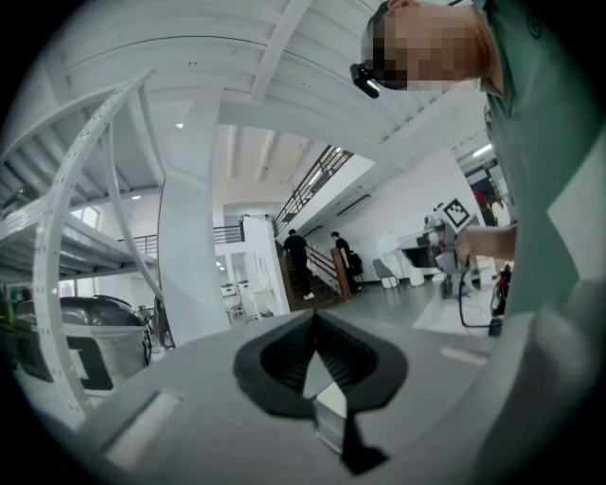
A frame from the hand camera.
Input: Depth reading at the surface at column 402, row 129?
[A] 1.62 m
[B] 1.05 m
Output: A
Input: Depth order question: does the surface at column 269, row 182 come after the surface at column 354, row 170 going away from the camera?
[A] Yes
[B] No
Output: A
Input: Estimate how far from the lens the surface at column 343, row 154 is.
[A] 1.87 m
[B] 9.57 m
[C] 5.55 m
[D] 3.22 m
Output: D
Input: i need the depth for the surface at column 324, row 204
[A] 3.47 m
[B] 5.10 m
Output: A
Input: Is the surface at column 398, row 143 at less than 3 m from the camera?
[A] No
[B] Yes
Output: B
Input: At what distance from the camera does the surface at column 342, row 271 appear?
[A] 13.66 m
[B] 1.63 m
[C] 3.30 m
[D] 6.72 m
Output: C
